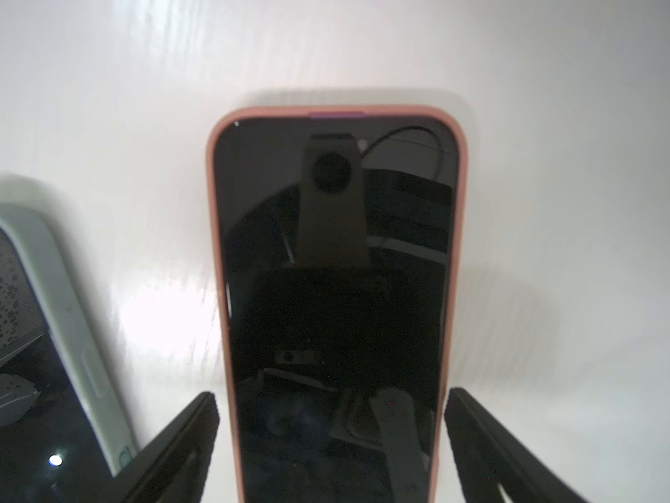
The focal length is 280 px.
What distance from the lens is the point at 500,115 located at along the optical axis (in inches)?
3.63

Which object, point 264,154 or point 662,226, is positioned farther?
point 662,226

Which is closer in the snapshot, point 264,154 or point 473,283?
point 264,154

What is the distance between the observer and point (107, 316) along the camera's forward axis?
0.325 ft

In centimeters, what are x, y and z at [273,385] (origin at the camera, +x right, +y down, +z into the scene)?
(-2.1, 4.2, 9.6)

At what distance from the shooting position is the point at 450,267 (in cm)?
9.1

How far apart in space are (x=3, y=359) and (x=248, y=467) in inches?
3.46

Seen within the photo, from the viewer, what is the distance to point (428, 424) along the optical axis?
102 mm

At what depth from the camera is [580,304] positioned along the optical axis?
0.109m

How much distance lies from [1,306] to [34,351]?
16 mm

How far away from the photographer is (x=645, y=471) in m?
0.127

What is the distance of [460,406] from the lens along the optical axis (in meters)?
0.089

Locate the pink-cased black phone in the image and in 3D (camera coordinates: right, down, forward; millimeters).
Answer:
(336, 260), at (0, 3, 88)

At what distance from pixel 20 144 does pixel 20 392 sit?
7.6cm

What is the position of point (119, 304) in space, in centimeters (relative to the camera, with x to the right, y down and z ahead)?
(-7.7, 1.7, 9.8)

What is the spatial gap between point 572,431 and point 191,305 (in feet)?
0.527

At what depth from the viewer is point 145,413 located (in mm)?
108
